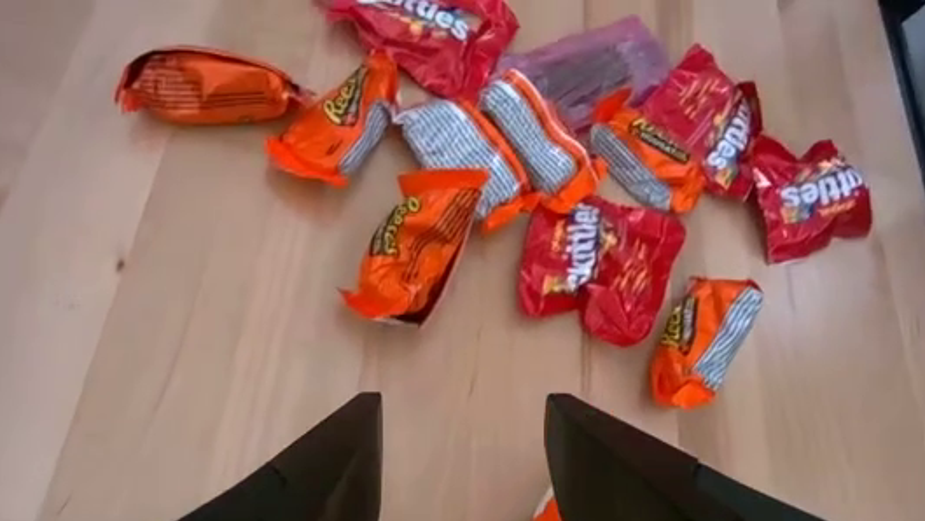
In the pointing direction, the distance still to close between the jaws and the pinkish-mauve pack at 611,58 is 9.4 inches.
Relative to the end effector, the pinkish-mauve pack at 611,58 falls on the right.
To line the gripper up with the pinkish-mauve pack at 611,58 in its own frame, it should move 3.6 inches right and 3.3 inches up.
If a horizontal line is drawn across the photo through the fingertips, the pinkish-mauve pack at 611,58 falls above it.
